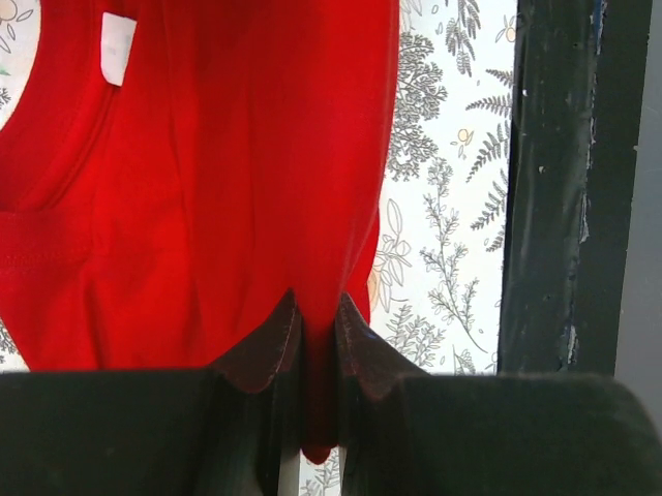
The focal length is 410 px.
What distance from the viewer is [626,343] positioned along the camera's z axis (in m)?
0.325

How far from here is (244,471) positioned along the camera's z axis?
53 mm

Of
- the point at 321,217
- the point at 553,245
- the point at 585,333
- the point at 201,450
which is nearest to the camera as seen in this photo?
the point at 201,450

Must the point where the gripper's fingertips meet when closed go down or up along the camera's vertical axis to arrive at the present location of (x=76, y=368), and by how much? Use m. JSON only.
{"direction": "down", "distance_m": 0.033}

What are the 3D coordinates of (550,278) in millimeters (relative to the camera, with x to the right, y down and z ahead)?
(161, 19, 284)

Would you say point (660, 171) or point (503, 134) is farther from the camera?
point (660, 171)

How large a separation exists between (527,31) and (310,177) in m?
0.202

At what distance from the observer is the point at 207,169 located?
0.178 m

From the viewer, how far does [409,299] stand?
238 millimetres

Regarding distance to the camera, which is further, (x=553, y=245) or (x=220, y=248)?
(x=553, y=245)

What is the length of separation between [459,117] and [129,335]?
21.4cm

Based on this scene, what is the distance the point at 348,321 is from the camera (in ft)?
0.358

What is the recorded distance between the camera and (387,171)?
22.4 cm

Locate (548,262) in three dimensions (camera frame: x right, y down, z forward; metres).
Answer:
(0.158, 0.008, 0.281)

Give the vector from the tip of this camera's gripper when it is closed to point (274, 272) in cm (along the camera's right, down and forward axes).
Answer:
(-1.8, -1.0, 1.0)

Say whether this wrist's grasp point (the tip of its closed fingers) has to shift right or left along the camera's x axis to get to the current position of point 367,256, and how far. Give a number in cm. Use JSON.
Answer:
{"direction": "right", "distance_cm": 2.5}

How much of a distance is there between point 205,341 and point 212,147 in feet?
0.293

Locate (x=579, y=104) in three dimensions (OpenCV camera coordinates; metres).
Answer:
(0.178, -0.102, 0.278)

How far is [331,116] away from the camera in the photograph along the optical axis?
5.74 inches

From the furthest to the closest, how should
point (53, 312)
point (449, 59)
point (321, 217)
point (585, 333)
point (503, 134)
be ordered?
1. point (585, 333)
2. point (503, 134)
3. point (449, 59)
4. point (53, 312)
5. point (321, 217)

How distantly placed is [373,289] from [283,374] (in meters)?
0.158

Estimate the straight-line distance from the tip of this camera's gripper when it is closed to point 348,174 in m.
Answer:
0.049

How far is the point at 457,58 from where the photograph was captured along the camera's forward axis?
236 mm

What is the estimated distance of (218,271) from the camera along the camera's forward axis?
0.596 ft

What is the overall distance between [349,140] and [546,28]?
204 mm

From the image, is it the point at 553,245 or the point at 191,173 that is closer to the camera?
the point at 191,173

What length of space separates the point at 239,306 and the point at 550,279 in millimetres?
223
